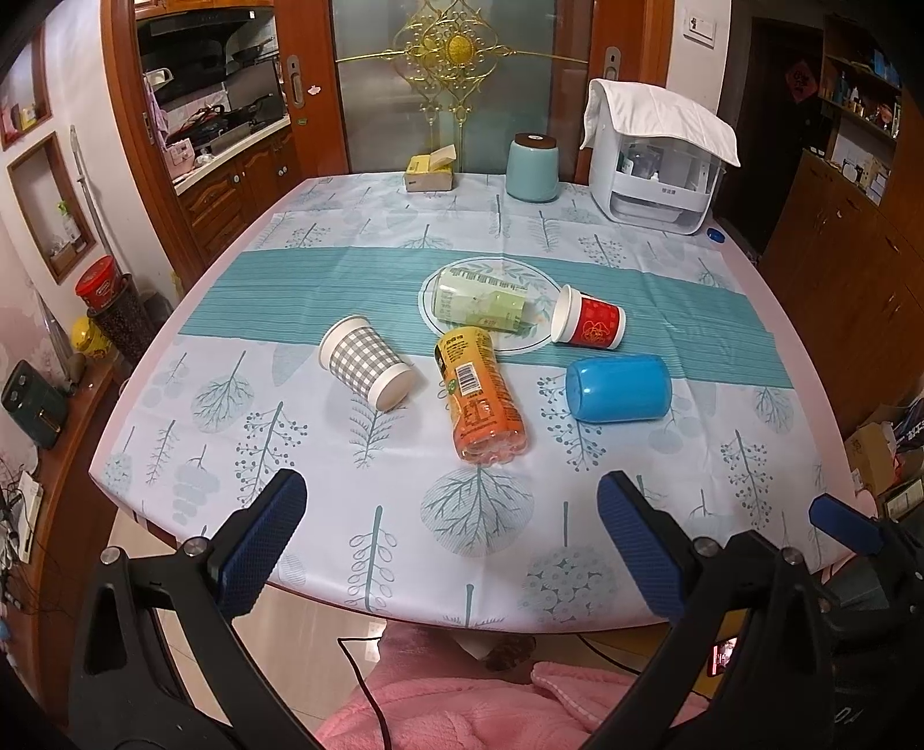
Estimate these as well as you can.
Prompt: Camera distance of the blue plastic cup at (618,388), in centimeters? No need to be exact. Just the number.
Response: 33

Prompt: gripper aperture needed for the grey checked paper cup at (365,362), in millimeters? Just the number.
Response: 59

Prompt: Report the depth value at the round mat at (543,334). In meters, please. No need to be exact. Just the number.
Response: 0.45

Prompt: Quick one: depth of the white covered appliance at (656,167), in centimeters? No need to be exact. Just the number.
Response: 55

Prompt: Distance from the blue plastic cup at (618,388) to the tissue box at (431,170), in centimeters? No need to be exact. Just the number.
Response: 63

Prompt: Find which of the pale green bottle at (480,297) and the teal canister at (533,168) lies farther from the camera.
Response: teal canister

